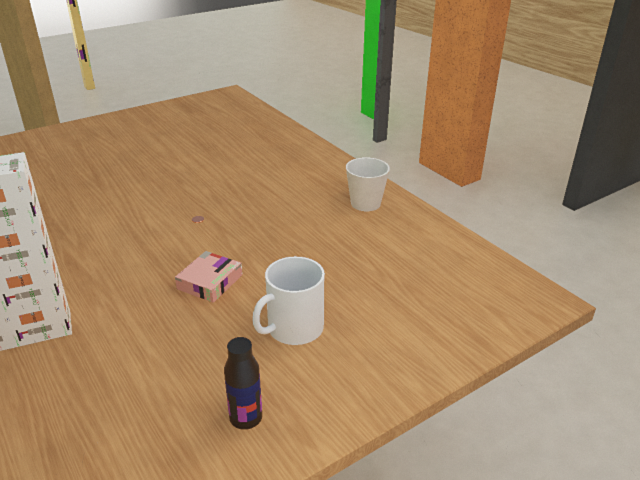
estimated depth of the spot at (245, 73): 157.7 inches
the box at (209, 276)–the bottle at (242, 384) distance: 12.2 inches
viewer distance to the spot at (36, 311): 35.9 inches
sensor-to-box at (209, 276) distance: 40.7 inches
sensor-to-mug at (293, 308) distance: 35.4 inches
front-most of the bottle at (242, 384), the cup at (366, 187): the bottle
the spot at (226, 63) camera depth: 164.1 inches
